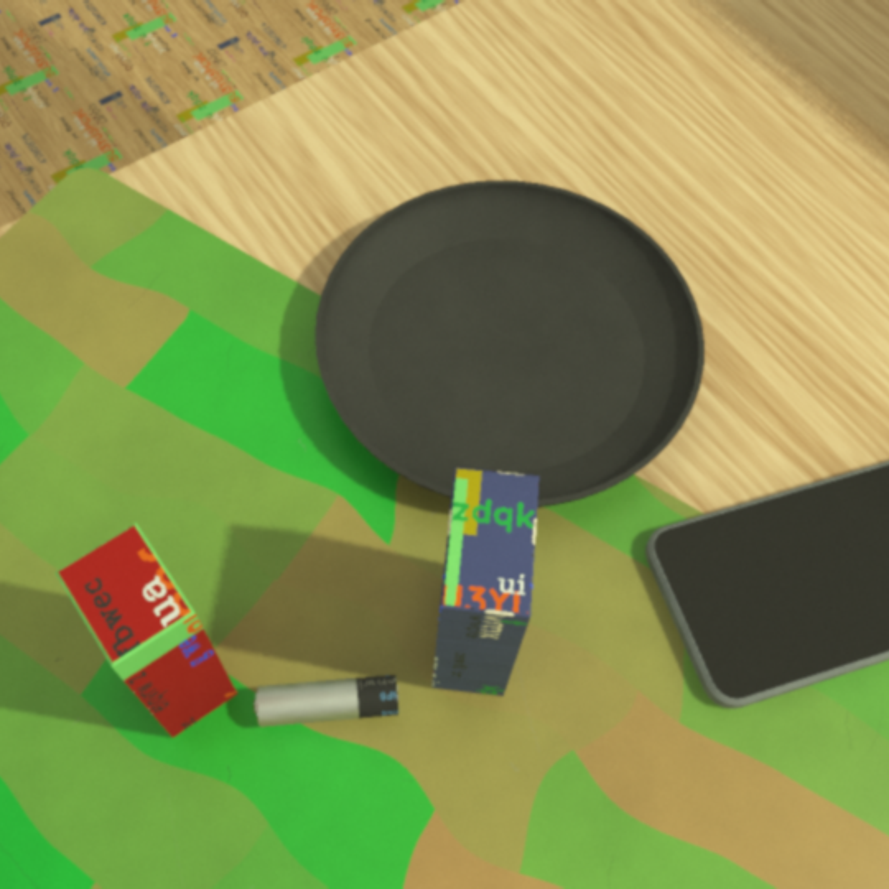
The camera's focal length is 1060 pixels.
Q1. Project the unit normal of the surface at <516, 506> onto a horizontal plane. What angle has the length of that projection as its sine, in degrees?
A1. 0

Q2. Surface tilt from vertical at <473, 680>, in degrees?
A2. 0

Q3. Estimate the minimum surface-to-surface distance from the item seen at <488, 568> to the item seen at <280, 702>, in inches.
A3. 0.5

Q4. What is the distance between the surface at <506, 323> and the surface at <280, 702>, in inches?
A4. 7.4

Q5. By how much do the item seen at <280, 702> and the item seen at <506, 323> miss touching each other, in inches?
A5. 2.8

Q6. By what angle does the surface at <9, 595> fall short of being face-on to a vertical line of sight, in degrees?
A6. 0

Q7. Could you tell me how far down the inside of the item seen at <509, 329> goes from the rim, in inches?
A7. 0.6

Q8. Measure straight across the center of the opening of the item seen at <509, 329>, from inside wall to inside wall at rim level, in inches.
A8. 6.2

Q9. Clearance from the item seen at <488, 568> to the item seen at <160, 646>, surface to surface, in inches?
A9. 2.8

